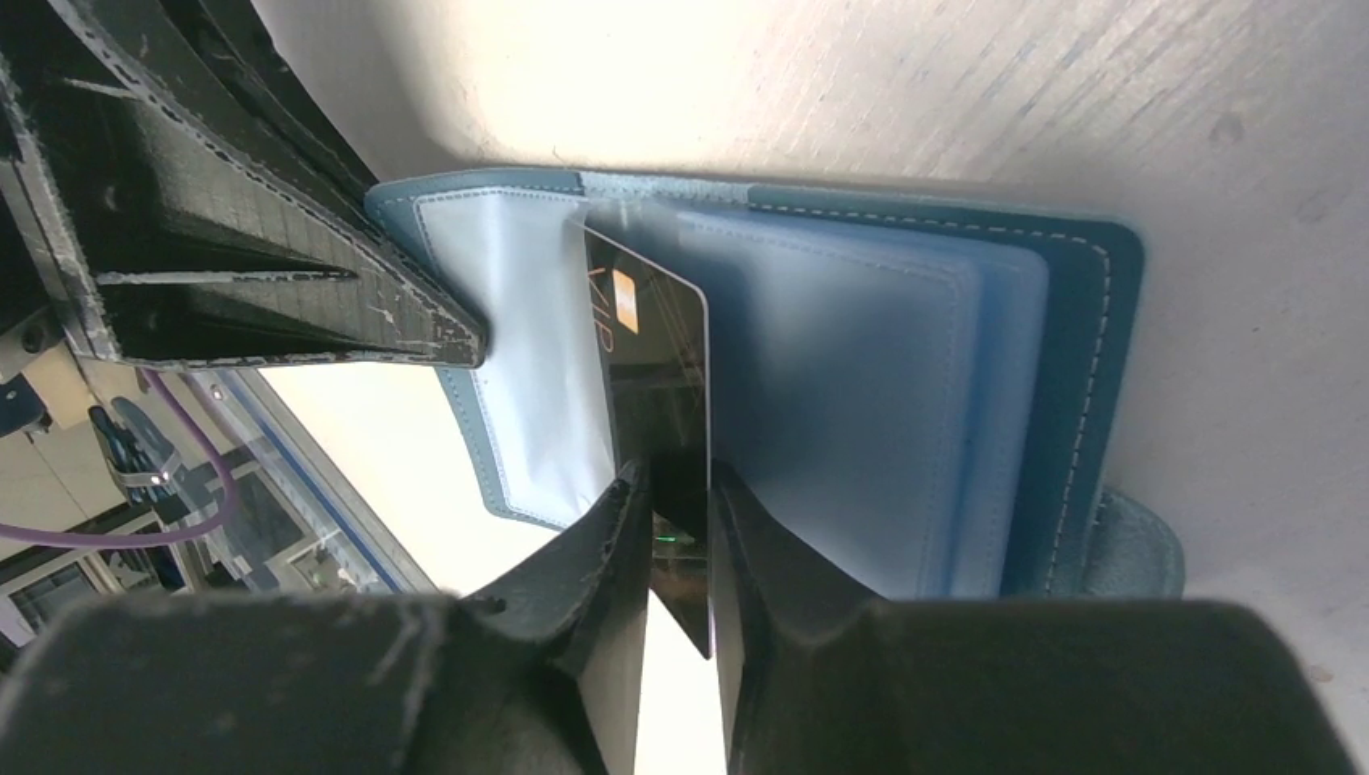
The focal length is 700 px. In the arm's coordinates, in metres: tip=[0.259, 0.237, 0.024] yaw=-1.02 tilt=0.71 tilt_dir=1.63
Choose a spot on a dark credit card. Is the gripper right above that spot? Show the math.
Dark credit card: pixel (662, 404)
Where the gripper would land: (675, 470)
Gap right in the picture ≈ -0.003 m
Gap up in the picture ≈ 0.016 m
Picture right, in the arm's axes = (cos(yaw), sin(yaw)) = (cos(-1.02), sin(-1.02)) = (0.523, -0.852)
Picture up, in the arm's axes = (-sin(yaw), cos(yaw)) = (0.852, 0.523)
Move = gap right × picture right + gap up × picture up = -0.003 × (0.523, -0.852) + 0.016 × (0.852, 0.523) = (0.012, 0.011) m
Target = tip + move = (0.259, 0.237) + (0.012, 0.011) = (0.271, 0.248) m
Distance to move = √(0.012² + 0.011²) = 0.016 m
Lined up (within 0.02 m)? 0.016 < 0.02, so yes
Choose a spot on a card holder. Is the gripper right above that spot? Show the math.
Card holder: pixel (904, 372)
Where the gripper would land: (675, 470)
Gap right in the picture ≈ 0.042 m
Gap up in the picture ≈ 0.035 m
Picture right, in the arm's axes = (cos(yaw), sin(yaw)) = (cos(-1.02), sin(-1.02)) = (0.523, -0.852)
Picture up, in the arm's axes = (-sin(yaw), cos(yaw)) = (0.852, 0.523)
Move = gap right × picture right + gap up × picture up = 0.042 × (0.523, -0.852) + 0.035 × (0.852, 0.523) = (0.052, -0.017) m
Target = tip + move = (0.259, 0.237) + (0.052, -0.017) = (0.311, 0.220) m
Distance to move = √(0.052² + (-0.017)²) = 0.055 m
Lined up (within 0.02 m)? 0.055 ≥ 0.02, so no
